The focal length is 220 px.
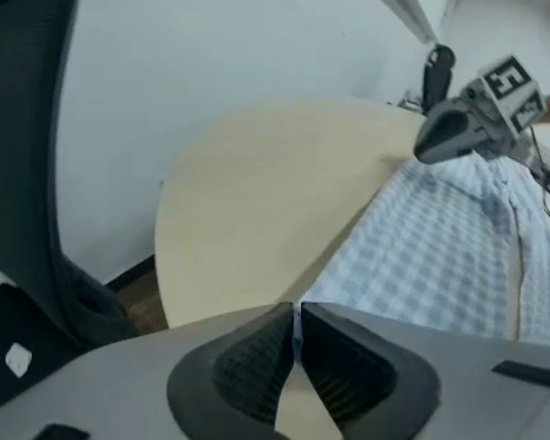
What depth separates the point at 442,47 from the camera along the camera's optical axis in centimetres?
101.5

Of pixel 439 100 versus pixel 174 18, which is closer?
pixel 174 18

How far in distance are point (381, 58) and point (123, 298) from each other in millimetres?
2381

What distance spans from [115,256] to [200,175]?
745 millimetres

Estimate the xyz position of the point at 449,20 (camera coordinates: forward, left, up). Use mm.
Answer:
(2056, -2808, 3199)

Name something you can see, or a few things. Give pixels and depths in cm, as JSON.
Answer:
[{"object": "pants", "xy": [452, 248], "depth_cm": 20.3}]

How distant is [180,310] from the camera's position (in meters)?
0.145

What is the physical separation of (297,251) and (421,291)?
11.6 centimetres

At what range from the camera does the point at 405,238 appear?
210 millimetres

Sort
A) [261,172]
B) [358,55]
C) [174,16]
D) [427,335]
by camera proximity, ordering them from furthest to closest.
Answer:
[358,55] → [174,16] → [261,172] → [427,335]

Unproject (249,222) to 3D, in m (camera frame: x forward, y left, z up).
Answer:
(0.209, 0.024, -0.002)

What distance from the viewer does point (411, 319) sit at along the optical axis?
0.151 meters

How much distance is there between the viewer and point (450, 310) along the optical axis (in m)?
0.151

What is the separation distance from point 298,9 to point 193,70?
553mm

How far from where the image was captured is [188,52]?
53.2cm

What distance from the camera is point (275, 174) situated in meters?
0.268

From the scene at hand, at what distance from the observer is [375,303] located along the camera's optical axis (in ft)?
0.506

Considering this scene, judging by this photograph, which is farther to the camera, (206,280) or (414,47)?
(414,47)
